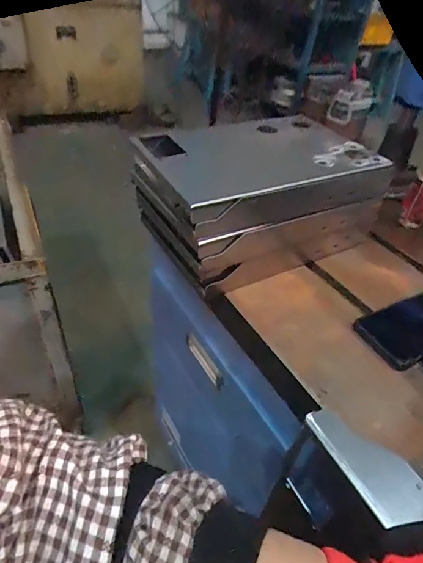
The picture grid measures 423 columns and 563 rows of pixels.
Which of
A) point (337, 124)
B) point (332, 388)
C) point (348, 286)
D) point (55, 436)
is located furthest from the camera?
point (337, 124)

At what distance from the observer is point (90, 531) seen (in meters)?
0.211

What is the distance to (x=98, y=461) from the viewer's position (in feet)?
0.798

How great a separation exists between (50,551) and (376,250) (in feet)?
1.739

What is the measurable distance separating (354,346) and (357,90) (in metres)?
0.492

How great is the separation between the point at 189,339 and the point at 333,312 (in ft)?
0.787

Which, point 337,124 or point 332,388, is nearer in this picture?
point 332,388

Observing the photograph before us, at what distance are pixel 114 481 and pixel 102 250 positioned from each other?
4.360ft

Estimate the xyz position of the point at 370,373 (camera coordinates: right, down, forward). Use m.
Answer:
(0.177, 0.103, 0.436)

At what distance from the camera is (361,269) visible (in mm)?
586

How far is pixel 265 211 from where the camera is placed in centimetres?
47.1

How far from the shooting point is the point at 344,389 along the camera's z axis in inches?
16.45

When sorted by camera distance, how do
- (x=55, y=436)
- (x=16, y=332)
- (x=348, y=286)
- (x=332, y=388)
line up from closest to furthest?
1. (x=55, y=436)
2. (x=332, y=388)
3. (x=348, y=286)
4. (x=16, y=332)

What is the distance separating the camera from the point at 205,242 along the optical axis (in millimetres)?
455

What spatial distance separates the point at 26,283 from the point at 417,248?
2.311 feet

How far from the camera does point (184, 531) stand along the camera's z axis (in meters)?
0.215

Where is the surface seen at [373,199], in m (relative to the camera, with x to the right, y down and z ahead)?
(0.231, -0.116, 0.554)

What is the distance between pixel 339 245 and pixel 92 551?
0.522 metres

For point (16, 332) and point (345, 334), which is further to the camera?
point (16, 332)

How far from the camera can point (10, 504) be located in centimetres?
20.0

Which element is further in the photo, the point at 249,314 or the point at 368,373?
the point at 249,314

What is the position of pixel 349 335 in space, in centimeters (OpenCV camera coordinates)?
(16.9, 6.6, 47.6)

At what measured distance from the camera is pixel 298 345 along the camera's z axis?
46.4cm
